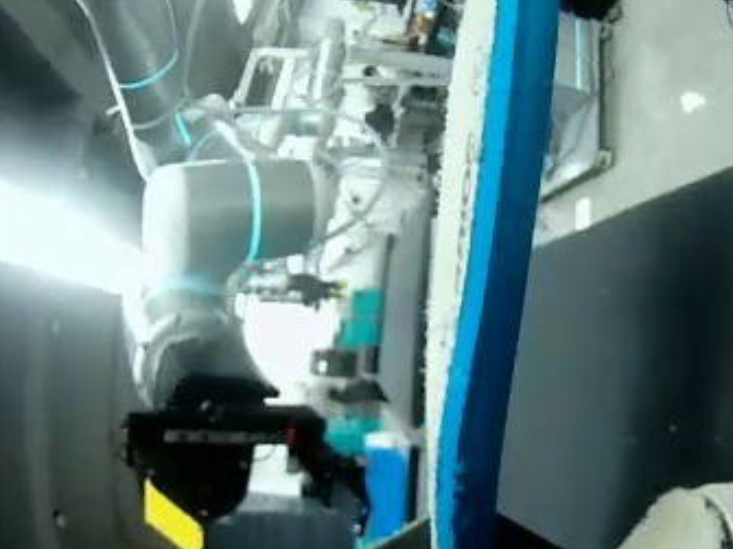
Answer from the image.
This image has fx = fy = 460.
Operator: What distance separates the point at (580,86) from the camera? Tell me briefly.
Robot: Estimated at 1.600 meters.
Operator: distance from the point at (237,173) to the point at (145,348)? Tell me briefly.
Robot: Just about 0.159 meters.
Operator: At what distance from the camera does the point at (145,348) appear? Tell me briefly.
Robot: 0.329 meters from the camera.
